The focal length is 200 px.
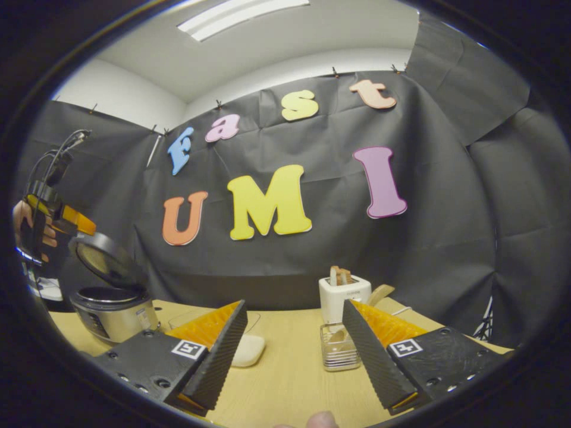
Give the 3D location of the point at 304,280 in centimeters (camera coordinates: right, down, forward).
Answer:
(7.4, 28.6, 70.8)

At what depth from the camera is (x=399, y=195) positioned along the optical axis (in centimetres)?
65.8

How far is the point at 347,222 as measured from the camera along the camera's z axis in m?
0.704

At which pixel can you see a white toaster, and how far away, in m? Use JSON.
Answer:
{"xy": [344, 294], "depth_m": 0.442}

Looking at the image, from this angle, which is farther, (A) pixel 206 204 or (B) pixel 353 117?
(A) pixel 206 204

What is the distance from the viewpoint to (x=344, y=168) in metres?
0.757

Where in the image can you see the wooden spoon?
(379, 292)

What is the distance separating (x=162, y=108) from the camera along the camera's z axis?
5.153ft

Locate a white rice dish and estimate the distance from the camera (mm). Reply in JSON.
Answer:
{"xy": [248, 351], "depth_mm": 331}

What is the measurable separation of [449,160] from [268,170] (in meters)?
0.801

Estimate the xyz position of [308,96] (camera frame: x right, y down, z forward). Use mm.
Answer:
(124, -762, 915)

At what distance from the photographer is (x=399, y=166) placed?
67.3 centimetres

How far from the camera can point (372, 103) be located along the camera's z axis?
2.473 feet

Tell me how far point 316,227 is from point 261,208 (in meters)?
0.253

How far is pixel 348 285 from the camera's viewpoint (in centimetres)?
48.2

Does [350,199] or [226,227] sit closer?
[350,199]

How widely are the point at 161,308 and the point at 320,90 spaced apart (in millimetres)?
1586

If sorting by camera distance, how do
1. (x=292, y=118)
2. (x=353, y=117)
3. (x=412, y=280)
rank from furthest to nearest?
1. (x=292, y=118)
2. (x=353, y=117)
3. (x=412, y=280)

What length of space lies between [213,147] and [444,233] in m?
1.231

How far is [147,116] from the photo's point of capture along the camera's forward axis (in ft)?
4.570

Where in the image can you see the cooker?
(112, 306)

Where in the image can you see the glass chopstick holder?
[338, 351]
